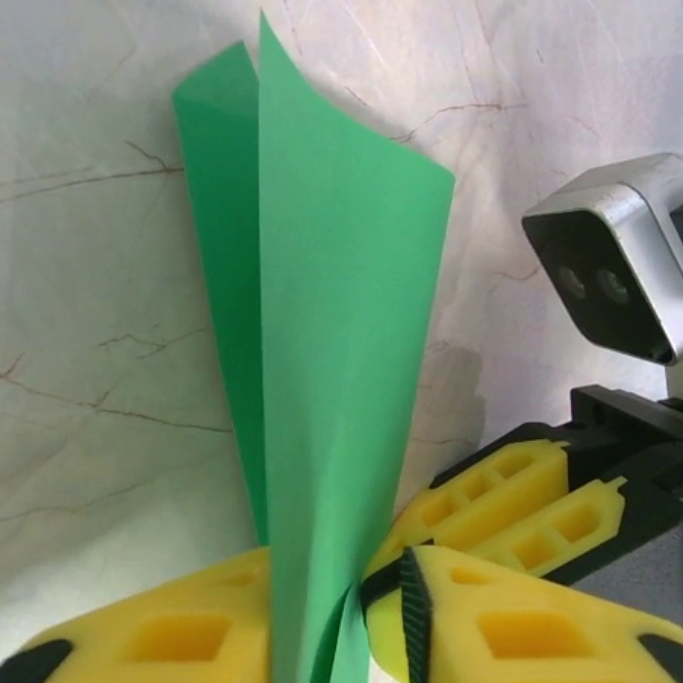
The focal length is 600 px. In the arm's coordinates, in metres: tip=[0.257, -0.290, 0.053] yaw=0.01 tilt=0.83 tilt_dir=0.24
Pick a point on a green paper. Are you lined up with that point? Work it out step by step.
Green paper: at (215, 102)
Spot straight below the gripper: (216, 494)
Error right in the image ≈ 0.003 m
Error up in the image ≈ 0.072 m
Image right, in the arm's axes = (cos(yaw), sin(yaw)) = (cos(0.01), sin(0.01)) = (1.000, 0.010)
Image up, in the arm's axes = (-sin(yaw), cos(yaw)) = (-0.010, 1.000)
Move = error right × image right + error up × image up = 0.003 × (1.000, 0.010) + 0.072 × (-0.010, 1.000) = (0.002, 0.072) m
New position = tip + move = (0.257, -0.290) + (0.002, 0.072) = (0.259, -0.218) m
Length of the move = √(0.002² + 0.072²) = 0.072 m
Lined up (within 0.02 m)? 0.072 ≥ 0.02, so no
